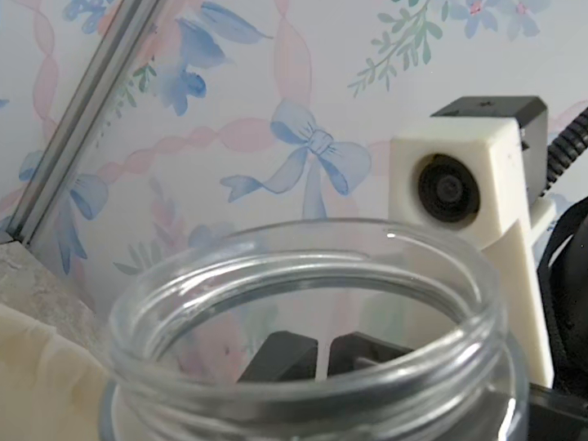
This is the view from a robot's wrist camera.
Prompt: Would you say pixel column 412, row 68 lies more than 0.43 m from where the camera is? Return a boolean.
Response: True

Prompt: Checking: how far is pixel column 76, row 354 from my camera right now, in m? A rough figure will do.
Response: 0.26 m, roughly.

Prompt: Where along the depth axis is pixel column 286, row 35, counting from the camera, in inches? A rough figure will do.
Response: That's 27 in.

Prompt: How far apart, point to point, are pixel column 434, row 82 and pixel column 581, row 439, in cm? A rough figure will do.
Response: Roughly 55 cm.

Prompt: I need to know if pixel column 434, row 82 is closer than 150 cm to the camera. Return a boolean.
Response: True

